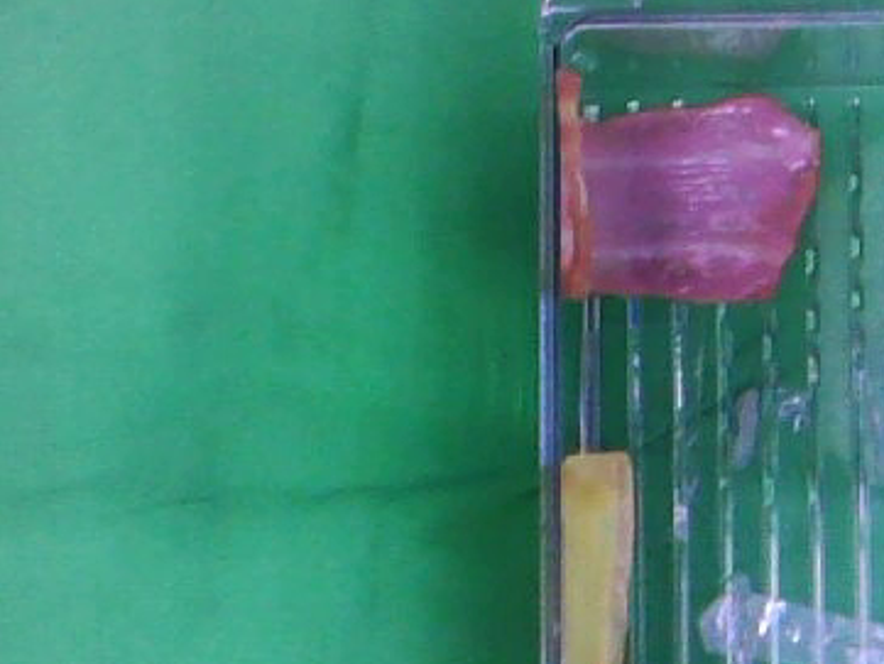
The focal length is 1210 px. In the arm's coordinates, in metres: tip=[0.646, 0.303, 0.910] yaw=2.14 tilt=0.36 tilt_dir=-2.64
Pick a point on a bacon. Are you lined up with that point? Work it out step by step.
Bacon: at (686, 199)
Where the gripper would land: (390, 420)
Error right in the image ~ 0.072 m
Error up in the image ~ 0.056 m
Image right, in the arm's axes = (cos(yaw), sin(yaw)) = (cos(2.14), sin(2.14)) = (-0.539, 0.842)
Image up, in the arm's axes = (-sin(yaw), cos(yaw)) = (-0.842, -0.539)
Move = error right * image right + error up * image up = 0.072 * (-0.539, 0.842) + 0.056 * (-0.842, -0.539) = (-0.086, 0.030) m
Target = tip + move = (0.646, 0.303) + (-0.086, 0.030) = (0.560, 0.333) m
Length of the move = sqrt((-0.086)**2 + 0.030**2) = 0.091 m
Lined up (within 0.02 m)? 0.091 >= 0.02, so no
